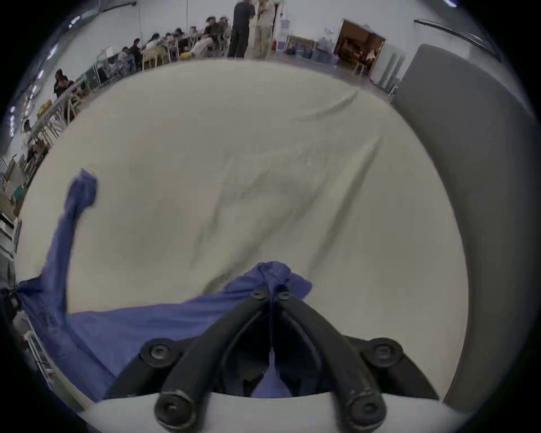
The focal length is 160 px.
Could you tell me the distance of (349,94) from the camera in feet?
1.592

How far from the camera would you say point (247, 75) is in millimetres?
460

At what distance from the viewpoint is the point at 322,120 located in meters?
0.439

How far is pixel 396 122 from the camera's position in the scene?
1.597ft

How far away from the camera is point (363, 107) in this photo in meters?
0.475
